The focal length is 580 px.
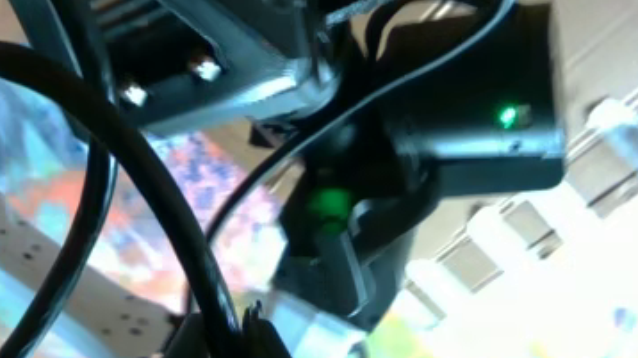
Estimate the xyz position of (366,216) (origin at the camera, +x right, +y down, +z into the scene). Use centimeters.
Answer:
(2.0, 1.6, 26.8)

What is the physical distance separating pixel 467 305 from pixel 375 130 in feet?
3.090

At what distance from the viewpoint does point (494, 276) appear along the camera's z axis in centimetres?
109.4

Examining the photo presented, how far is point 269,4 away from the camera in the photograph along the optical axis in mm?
131

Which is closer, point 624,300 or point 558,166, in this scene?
point 558,166

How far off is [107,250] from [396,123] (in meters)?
1.038

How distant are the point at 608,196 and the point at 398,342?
1.514 feet

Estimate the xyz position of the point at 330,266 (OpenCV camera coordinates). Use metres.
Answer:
(0.004, 0.039, 0.269)

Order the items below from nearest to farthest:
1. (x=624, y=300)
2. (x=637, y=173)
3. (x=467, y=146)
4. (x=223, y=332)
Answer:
(x=223, y=332) → (x=467, y=146) → (x=637, y=173) → (x=624, y=300)

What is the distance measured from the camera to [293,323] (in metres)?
0.321

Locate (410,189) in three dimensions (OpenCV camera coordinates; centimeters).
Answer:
(3.9, 0.4, 26.0)

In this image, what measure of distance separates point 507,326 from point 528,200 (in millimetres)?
264

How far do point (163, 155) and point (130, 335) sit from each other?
641mm

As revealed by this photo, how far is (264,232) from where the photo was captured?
106.1cm

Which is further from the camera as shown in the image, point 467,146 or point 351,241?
point 351,241

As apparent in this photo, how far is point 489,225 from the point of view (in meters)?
1.048

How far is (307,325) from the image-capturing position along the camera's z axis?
0.319m

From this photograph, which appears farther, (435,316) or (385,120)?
(435,316)

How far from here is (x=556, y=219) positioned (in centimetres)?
103.0

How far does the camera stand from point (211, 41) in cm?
13.1

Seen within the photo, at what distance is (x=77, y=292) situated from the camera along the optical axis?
44.3 cm

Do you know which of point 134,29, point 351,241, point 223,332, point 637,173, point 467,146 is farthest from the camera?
point 637,173

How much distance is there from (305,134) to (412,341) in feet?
3.327
